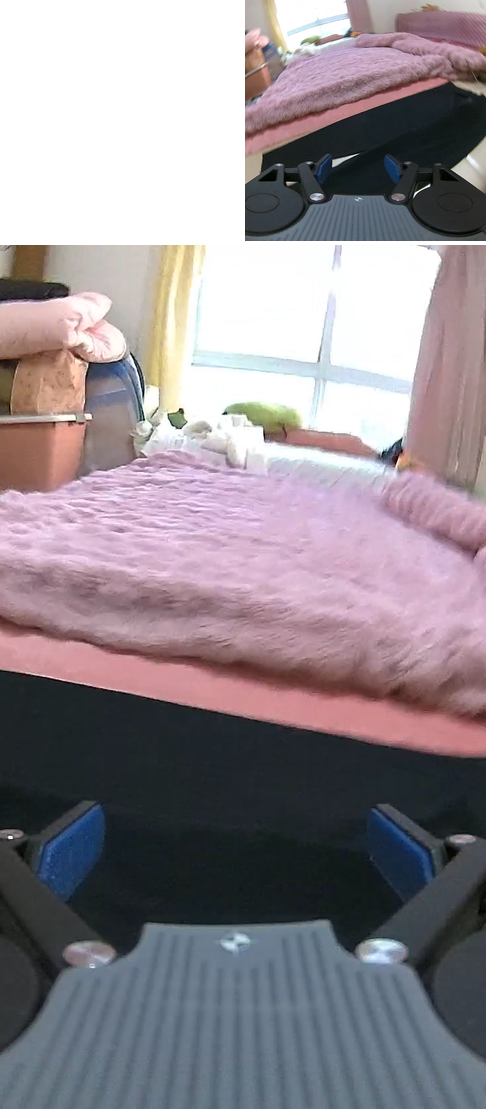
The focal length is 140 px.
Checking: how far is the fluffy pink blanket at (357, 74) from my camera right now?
Around 608 mm.
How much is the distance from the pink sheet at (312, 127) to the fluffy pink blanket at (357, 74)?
Somewhere around 309 mm.
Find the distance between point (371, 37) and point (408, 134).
Close to 1631 mm.
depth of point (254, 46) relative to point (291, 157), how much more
That's about 706 mm.
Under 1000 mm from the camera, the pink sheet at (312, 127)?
yes
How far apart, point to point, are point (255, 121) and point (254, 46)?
I get 1439 mm.
